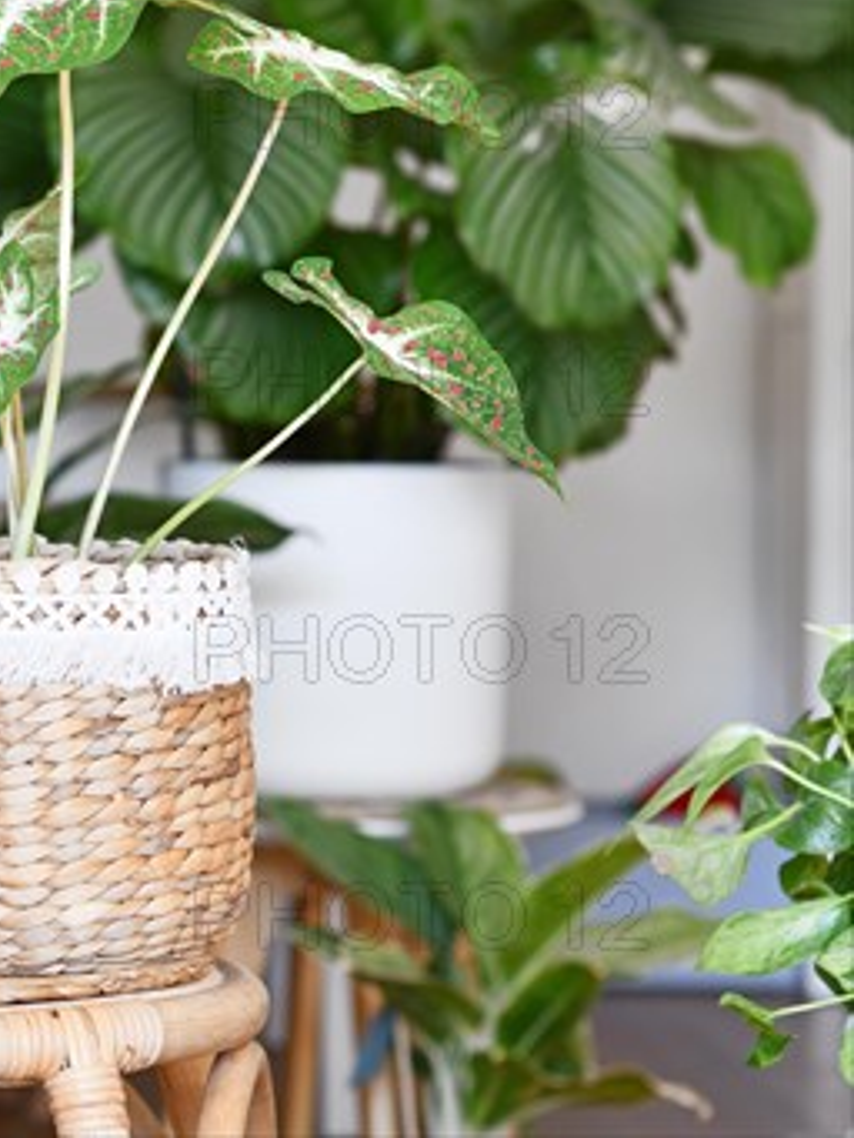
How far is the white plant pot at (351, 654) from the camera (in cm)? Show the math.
Edge pixels: (369, 463), (369, 800)
Physical size ≈ 19.2 cm
Size in the image = 800 − 463 = 337 px
Focal length ≈ 5530 px
Depth = focal length × physical size ÷ size in the image = 5530 × 19.2 ÷ 337 = 315.1 cm
